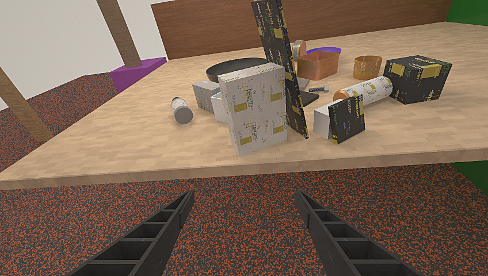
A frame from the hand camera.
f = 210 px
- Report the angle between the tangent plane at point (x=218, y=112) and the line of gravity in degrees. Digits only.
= 0
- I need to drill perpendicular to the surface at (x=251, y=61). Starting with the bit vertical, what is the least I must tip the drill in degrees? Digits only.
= 78
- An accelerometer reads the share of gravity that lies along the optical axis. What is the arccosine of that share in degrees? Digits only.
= 57
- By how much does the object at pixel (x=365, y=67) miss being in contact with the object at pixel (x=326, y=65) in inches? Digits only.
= 2.3
